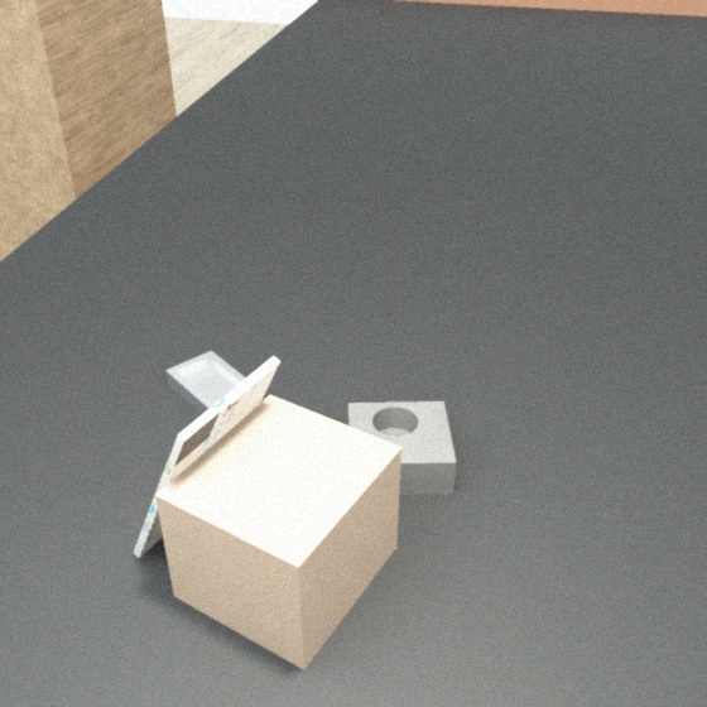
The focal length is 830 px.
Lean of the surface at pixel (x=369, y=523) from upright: 0°
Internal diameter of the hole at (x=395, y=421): 3.5cm
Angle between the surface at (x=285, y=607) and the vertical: 0°
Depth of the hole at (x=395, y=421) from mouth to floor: 2.1cm
